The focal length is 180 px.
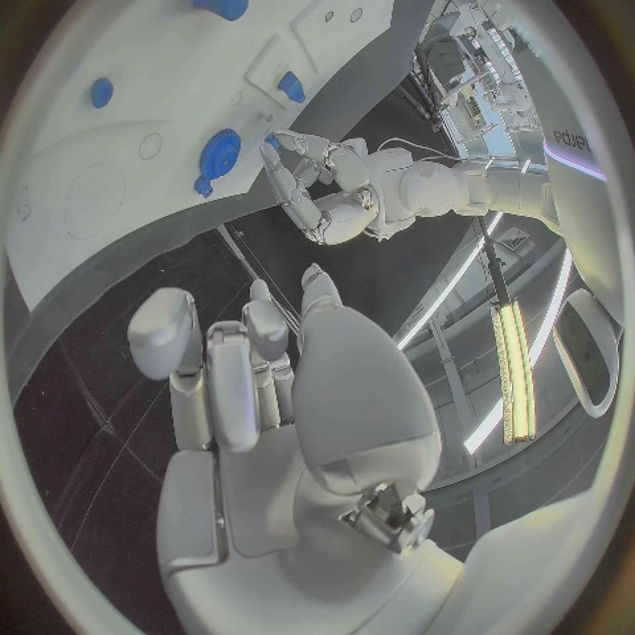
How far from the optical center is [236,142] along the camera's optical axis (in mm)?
178

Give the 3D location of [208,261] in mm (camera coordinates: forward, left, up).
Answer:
(709, 464, 198)

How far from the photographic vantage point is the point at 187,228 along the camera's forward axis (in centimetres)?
25.0

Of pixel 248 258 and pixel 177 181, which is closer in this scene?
pixel 177 181

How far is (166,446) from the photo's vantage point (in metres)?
0.445

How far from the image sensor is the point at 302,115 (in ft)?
0.871

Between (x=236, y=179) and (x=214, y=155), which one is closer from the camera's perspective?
(x=214, y=155)

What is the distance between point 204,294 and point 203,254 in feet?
0.470

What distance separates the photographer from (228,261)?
2.654 ft

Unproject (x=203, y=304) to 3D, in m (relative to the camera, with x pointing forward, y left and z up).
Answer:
(0.674, 0.459, 0.039)

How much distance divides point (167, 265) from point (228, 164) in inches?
21.81

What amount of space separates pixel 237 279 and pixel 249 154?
0.668 metres

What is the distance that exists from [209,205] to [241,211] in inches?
5.89

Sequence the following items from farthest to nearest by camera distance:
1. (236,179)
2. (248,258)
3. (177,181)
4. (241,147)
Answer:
(248,258), (236,179), (241,147), (177,181)

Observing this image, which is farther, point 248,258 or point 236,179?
point 248,258

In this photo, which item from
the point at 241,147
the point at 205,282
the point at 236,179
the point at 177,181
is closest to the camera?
the point at 177,181

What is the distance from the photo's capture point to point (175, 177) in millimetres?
152

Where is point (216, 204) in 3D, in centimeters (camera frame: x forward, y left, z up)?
(28.3, 17.9, 16.9)

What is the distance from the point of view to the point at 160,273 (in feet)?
1.672

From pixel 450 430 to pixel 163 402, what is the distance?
2.634 meters

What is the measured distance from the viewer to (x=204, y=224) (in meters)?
0.292

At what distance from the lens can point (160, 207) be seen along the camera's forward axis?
16.2 cm

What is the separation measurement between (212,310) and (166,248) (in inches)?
20.80
